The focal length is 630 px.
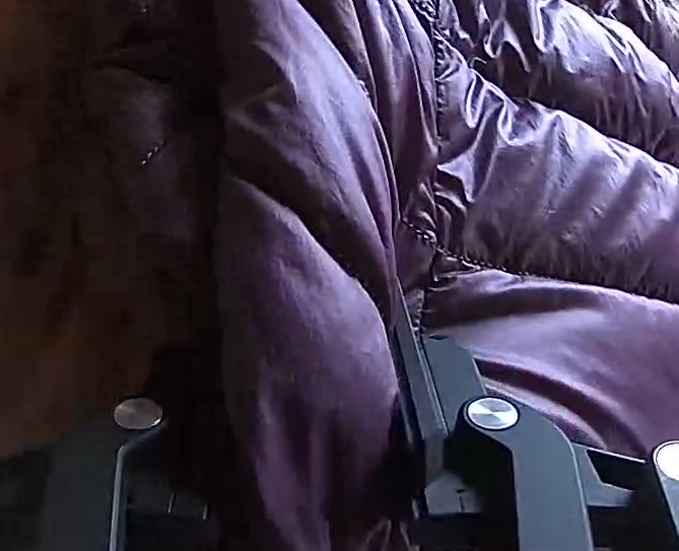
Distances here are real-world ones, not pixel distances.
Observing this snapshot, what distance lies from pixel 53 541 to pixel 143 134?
0.075 metres

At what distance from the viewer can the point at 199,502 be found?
0.075m

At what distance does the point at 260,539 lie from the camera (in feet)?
0.269

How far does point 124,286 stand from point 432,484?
92mm

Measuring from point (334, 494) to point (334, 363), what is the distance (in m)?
0.019

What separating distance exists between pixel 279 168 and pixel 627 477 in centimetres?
6.9

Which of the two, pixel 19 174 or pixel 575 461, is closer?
pixel 575 461

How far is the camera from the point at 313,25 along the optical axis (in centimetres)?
10.5

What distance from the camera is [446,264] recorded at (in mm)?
146

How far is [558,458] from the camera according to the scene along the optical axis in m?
0.074

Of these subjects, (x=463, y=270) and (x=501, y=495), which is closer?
(x=501, y=495)

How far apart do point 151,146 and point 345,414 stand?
0.059 m

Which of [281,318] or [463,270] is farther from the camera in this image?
[463,270]

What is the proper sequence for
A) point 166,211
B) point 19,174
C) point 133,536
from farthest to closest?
point 19,174, point 166,211, point 133,536

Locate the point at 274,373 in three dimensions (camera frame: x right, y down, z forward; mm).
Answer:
(-9, 13, 84)

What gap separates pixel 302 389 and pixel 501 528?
0.107ft

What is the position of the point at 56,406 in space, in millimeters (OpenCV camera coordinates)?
(-59, 30, 123)

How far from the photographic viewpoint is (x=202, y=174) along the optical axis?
0.107 metres

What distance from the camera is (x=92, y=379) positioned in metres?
0.130

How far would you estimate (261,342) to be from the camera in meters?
0.085

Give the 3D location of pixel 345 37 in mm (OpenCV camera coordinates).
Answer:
(1, -44, 111)

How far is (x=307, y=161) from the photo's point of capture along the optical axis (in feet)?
0.304

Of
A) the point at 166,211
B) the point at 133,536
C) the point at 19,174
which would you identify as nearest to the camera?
the point at 133,536
